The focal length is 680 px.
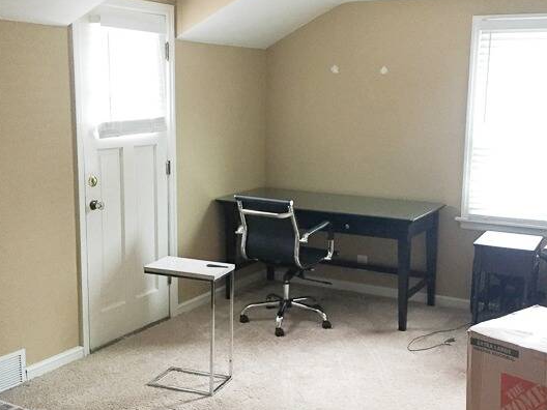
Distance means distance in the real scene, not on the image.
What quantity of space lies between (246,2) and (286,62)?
111 cm

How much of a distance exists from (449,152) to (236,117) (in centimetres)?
162

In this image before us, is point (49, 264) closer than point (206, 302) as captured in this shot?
Yes

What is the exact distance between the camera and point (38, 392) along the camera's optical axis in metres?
3.59

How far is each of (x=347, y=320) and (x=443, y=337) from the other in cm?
67

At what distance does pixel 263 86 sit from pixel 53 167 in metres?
2.20

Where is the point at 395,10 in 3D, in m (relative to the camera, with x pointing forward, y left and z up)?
(4.89, -0.88, 1.40)

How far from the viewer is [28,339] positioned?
3743mm

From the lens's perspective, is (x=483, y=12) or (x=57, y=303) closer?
(x=57, y=303)

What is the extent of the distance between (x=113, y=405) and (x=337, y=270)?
2425 mm

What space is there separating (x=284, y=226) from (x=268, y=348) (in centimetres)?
78

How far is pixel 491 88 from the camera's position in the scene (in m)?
4.64

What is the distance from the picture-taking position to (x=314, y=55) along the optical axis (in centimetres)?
527

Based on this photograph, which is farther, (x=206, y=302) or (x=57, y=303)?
(x=206, y=302)

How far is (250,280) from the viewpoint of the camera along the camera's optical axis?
554cm

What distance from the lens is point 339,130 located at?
5270mm

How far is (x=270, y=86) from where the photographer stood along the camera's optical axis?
18.1 ft

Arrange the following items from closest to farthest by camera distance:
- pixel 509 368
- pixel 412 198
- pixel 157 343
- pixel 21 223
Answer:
pixel 509 368 → pixel 21 223 → pixel 157 343 → pixel 412 198

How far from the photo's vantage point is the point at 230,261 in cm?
525

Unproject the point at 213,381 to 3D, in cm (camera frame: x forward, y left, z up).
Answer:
(366, 32, -94)

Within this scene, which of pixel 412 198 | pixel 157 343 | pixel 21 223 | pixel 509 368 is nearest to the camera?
pixel 509 368

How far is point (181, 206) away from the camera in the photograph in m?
4.79

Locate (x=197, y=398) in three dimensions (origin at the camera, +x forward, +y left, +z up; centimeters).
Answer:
(351, 39, -99)
